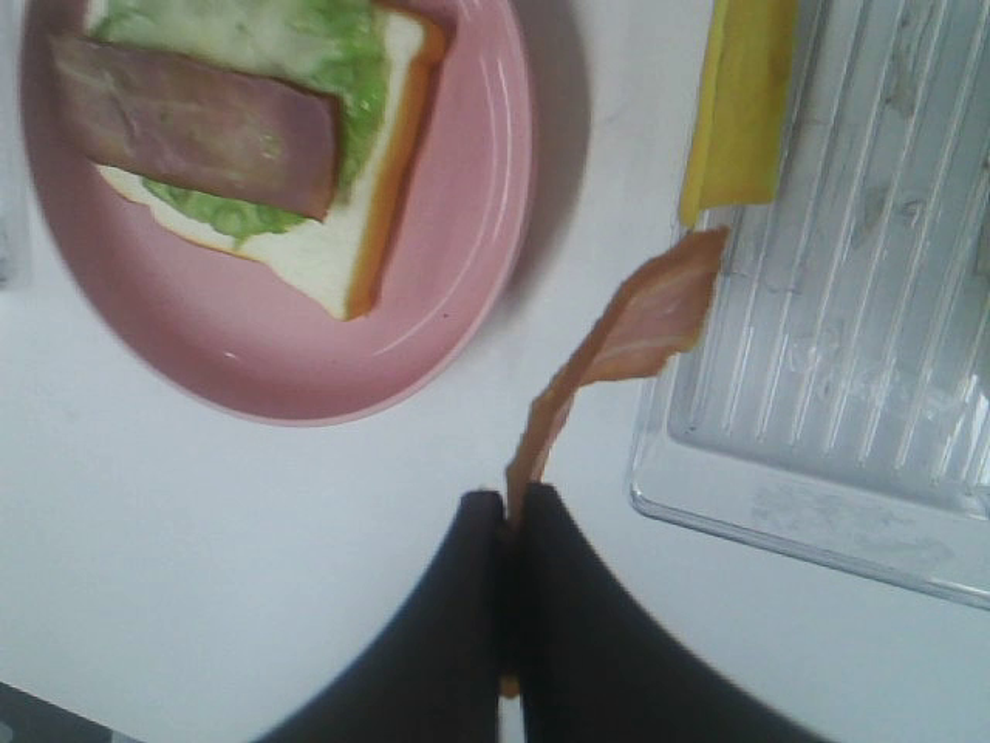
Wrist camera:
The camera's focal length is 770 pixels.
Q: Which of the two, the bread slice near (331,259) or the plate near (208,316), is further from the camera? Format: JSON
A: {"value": "plate"}
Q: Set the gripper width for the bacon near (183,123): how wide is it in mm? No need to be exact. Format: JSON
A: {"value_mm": 43}
